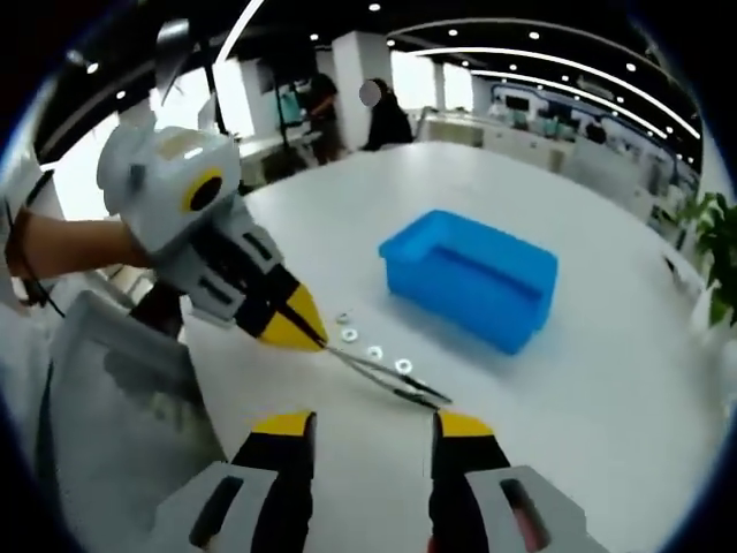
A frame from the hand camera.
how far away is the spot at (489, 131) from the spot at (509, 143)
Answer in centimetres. 25.3
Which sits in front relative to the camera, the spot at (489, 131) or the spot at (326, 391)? spot at (326, 391)
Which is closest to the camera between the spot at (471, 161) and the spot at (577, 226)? spot at (577, 226)
